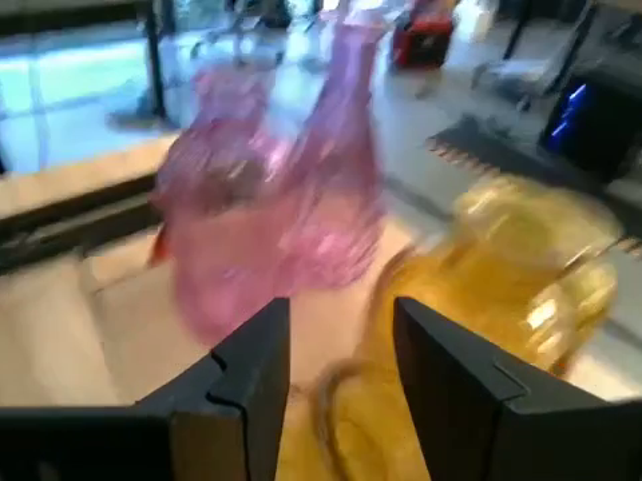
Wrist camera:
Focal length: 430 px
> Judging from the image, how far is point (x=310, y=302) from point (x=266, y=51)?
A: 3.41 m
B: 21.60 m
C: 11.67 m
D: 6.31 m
A
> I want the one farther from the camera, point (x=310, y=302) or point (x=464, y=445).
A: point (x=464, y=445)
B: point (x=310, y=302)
B
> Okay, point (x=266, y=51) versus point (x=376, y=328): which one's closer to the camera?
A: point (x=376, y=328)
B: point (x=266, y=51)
A
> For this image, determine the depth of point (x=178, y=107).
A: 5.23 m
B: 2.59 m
B
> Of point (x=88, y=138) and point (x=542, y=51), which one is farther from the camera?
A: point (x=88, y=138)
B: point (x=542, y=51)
B
